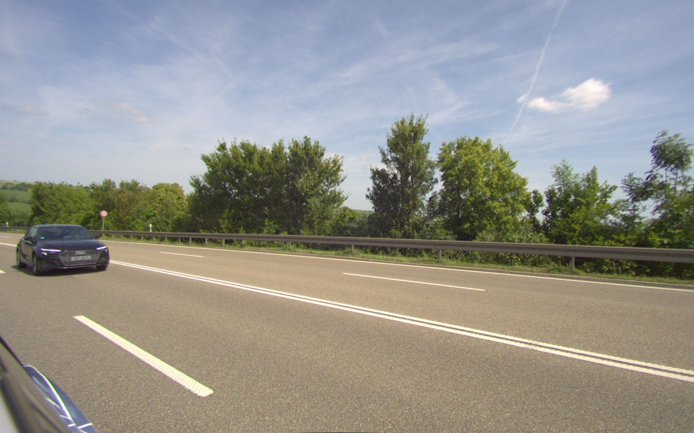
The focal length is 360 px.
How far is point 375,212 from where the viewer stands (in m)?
18.0

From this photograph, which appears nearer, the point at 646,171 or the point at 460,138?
the point at 646,171

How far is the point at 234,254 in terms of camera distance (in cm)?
1816

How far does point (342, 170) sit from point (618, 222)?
16.6m

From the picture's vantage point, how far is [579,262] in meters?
12.5

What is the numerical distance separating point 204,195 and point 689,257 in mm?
28084

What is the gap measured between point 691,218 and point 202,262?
1588 centimetres

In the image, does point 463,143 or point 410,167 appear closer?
point 410,167

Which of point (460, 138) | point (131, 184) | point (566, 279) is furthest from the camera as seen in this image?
point (131, 184)

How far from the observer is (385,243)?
1412 centimetres

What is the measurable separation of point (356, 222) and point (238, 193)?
962 centimetres

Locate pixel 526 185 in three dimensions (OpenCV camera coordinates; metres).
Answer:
(8.04, -1.28, 15.72)

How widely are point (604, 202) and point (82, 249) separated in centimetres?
1893

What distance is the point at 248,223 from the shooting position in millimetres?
24960

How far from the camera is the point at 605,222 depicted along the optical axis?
39.2ft

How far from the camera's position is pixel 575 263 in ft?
40.8

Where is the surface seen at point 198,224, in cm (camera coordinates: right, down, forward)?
(-1067, 67, 2702)

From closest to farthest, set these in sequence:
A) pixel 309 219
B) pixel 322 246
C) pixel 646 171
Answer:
pixel 646 171 < pixel 322 246 < pixel 309 219

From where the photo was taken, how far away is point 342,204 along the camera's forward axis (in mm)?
23204

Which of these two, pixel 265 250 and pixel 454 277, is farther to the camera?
pixel 265 250

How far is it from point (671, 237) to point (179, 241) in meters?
26.1

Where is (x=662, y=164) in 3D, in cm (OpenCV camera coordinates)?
(1001, -154, 1124)

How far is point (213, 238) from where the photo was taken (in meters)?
22.3
